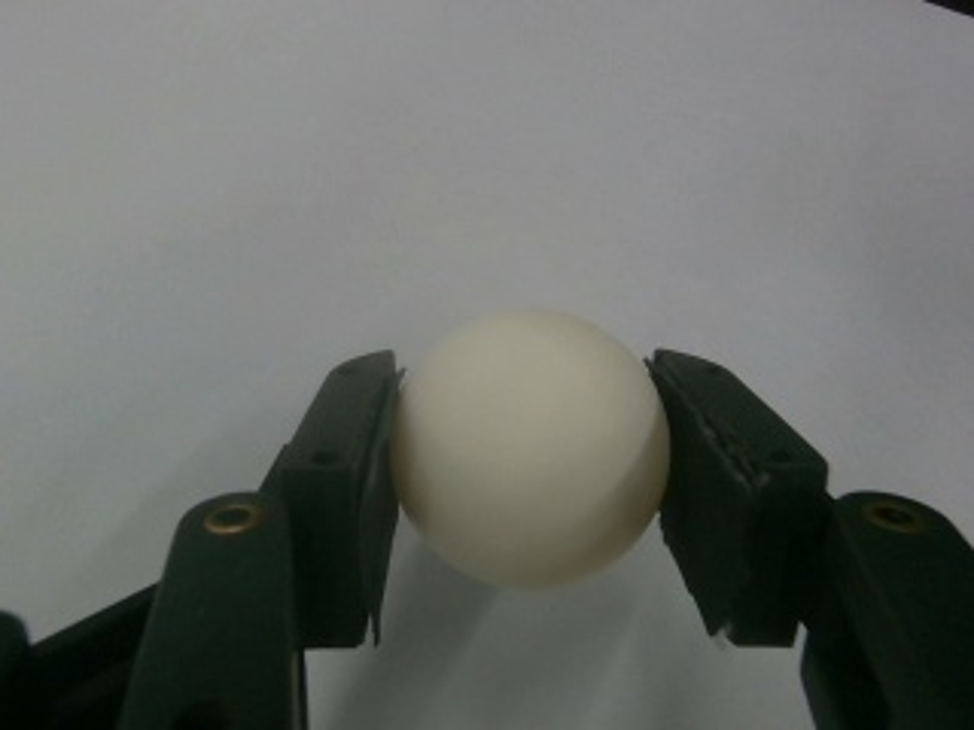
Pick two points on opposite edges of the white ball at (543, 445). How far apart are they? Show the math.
True size: about 3.4 cm
Edge pixels: (395, 482), (661, 416)
Apparent size = sqrt((661 - 395)^2 + (482 - 416)^2) = 274 px
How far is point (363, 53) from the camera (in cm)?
21.8
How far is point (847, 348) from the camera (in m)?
0.168
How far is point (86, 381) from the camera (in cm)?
13.9
